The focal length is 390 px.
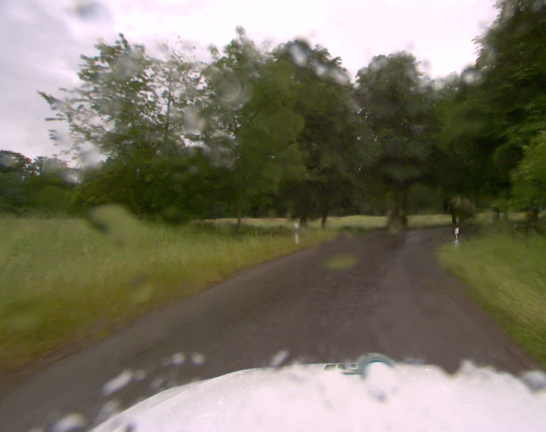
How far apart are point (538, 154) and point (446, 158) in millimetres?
29031

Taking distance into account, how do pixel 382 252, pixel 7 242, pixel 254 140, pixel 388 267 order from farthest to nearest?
1. pixel 254 140
2. pixel 382 252
3. pixel 388 267
4. pixel 7 242

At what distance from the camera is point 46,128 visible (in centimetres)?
1738

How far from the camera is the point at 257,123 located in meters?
16.4

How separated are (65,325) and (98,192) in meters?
11.9

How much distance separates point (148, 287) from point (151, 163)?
30.1 ft

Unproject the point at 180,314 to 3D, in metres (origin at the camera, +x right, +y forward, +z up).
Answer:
(-1.36, 6.56, -1.51)

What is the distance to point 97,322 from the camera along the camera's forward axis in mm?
6177

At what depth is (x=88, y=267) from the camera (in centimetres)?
704

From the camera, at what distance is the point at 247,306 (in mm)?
6771

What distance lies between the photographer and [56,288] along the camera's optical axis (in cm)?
622

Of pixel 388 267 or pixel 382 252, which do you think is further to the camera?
pixel 382 252

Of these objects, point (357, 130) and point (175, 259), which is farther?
point (357, 130)

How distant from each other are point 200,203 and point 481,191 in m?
49.6

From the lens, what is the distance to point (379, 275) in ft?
31.1

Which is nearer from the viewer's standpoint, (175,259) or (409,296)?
(409,296)

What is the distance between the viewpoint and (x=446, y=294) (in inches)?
294

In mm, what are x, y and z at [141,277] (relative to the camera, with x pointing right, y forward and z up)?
(-2314, 7918, -1126)

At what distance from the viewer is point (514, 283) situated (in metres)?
5.97

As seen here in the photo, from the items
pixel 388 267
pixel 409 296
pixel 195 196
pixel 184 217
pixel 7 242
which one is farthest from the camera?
pixel 195 196

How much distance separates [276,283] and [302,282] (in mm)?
601

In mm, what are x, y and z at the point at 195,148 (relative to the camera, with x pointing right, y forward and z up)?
(-3724, 21290, 3420)

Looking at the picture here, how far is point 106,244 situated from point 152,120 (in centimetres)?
983
